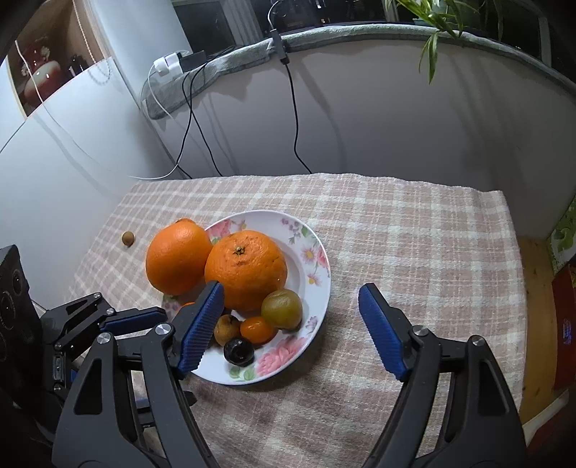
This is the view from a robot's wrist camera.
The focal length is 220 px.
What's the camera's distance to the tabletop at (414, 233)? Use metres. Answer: 0.206 m
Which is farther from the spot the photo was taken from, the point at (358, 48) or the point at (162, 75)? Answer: The point at (162, 75)
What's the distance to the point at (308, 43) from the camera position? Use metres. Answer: 0.263 m
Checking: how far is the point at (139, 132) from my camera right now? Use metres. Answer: 0.502 m
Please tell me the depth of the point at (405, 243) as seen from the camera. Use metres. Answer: 0.202 m
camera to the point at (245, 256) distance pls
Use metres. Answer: 0.171 m
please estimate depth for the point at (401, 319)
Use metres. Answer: 0.078 m
